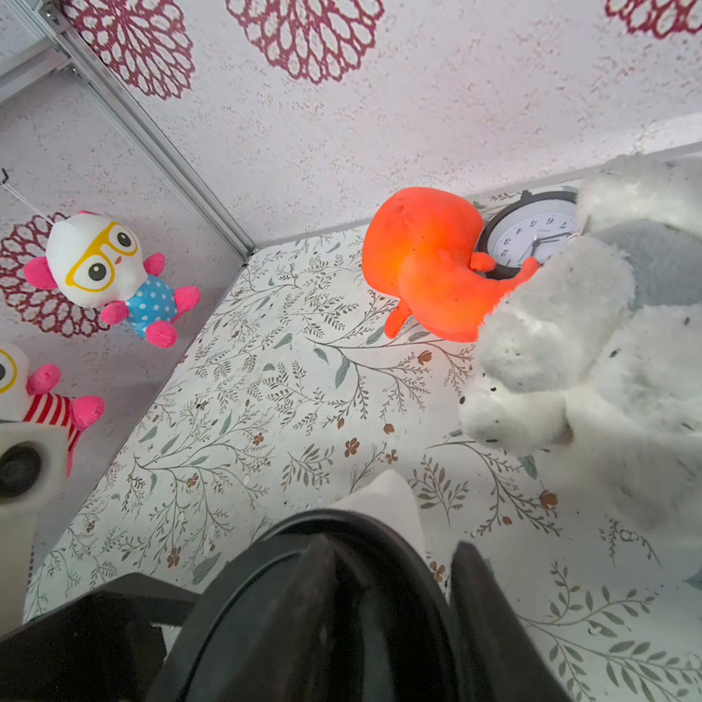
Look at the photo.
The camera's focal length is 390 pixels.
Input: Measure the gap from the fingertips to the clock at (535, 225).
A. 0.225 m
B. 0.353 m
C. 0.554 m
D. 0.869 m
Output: B
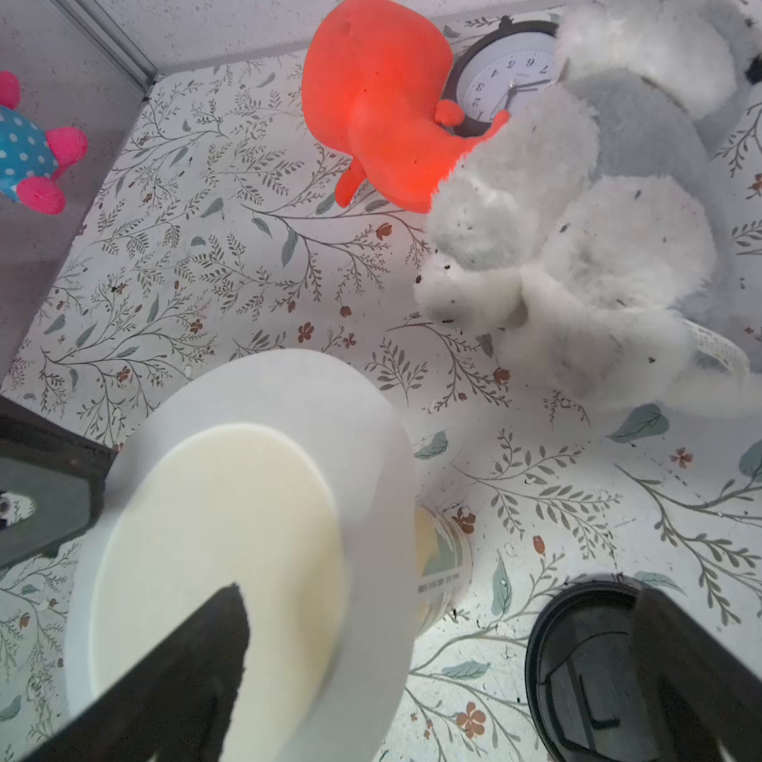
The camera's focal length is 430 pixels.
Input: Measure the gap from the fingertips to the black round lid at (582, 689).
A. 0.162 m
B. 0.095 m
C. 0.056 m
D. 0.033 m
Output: A
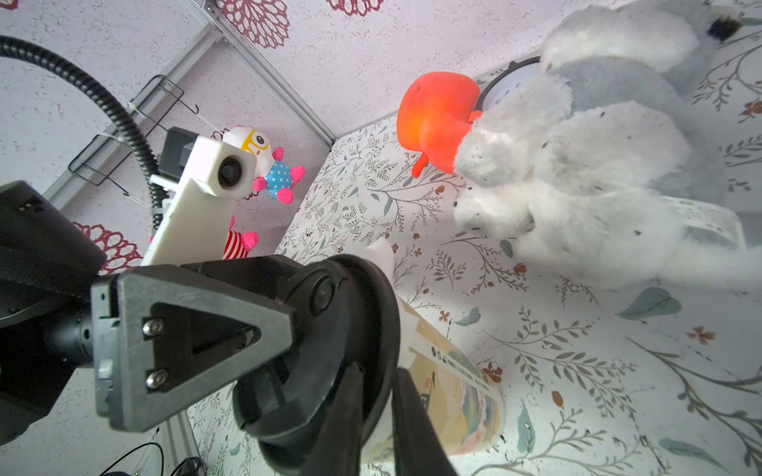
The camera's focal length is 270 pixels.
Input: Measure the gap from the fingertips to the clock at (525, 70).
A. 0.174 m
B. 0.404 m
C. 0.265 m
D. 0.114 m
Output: B
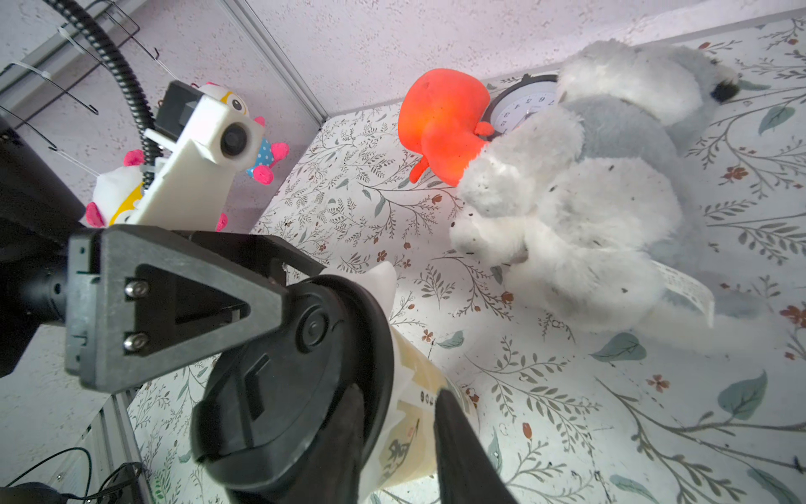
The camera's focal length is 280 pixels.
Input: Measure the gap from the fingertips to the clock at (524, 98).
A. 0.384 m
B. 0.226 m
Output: A
